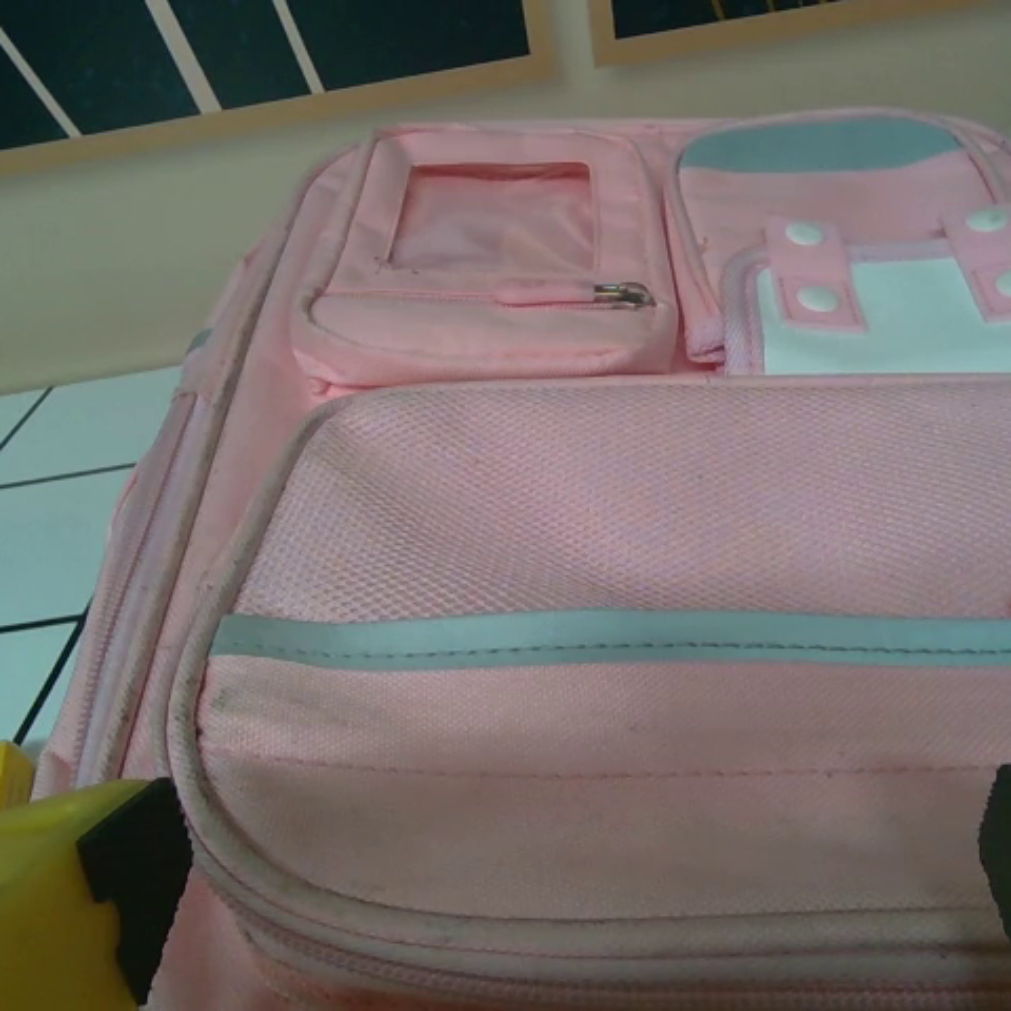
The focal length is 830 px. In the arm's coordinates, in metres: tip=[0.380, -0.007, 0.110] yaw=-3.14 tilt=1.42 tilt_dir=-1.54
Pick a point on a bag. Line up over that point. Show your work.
Bag: at (736, 529)
Where the gripper would land: (627, 1000)
Error right in the image ≈ 0.030 m
Error up in the image ≈ 0.088 m
Image right, in the arm's axes = (cos(yaw), sin(yaw)) = (cos(-3.14), sin(-3.14)) = (-1.000, -0.002)
Image up, in the arm's axes = (-sin(yaw), cos(yaw)) = (0.002, -1.000)
Move = error right × image right + error up × image up = 0.030 × (-1.000, -0.002) + 0.088 × (0.002, -1.000) = (-0.030, -0.088) m
Goal = tip + move = (0.380, -0.007) + (-0.030, -0.088) = (0.350, -0.095) m
Length of the move = √((-0.030)² + (-0.088)²) = 0.093 m
Lined up already (within 0.02 m)? 0.093 ≥ 0.02, so no
